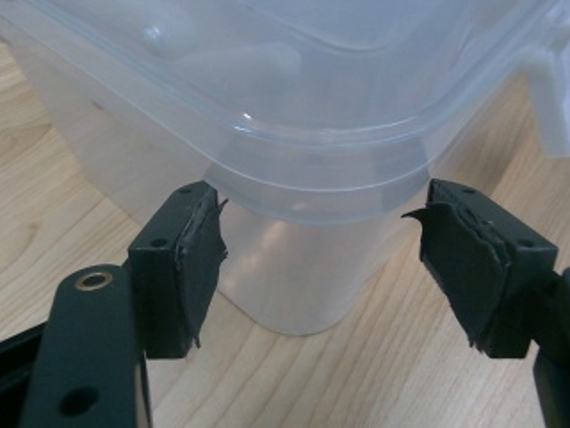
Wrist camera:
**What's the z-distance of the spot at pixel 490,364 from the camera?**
Roughly 157 mm from the viewpoint.

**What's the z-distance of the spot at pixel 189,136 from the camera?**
Roughly 94 mm from the viewpoint.

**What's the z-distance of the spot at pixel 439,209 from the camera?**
Roughly 97 mm from the viewpoint.

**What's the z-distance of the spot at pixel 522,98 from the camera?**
Roughly 267 mm from the viewpoint.

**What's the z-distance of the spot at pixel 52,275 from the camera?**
Roughly 177 mm from the viewpoint.

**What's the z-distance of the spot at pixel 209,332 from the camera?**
Roughly 162 mm from the viewpoint.

